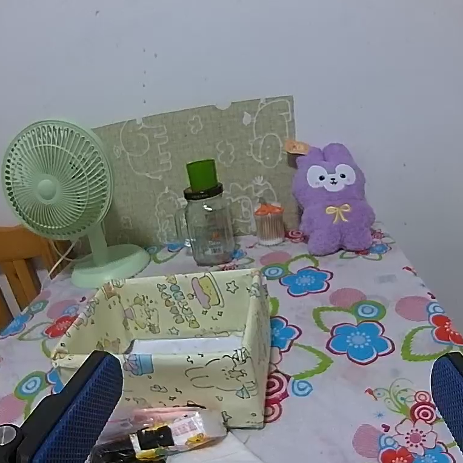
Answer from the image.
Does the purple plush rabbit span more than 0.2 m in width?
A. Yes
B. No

B

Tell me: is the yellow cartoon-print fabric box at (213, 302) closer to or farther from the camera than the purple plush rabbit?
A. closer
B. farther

A

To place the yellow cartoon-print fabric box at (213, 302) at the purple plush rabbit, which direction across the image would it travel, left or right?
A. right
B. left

A

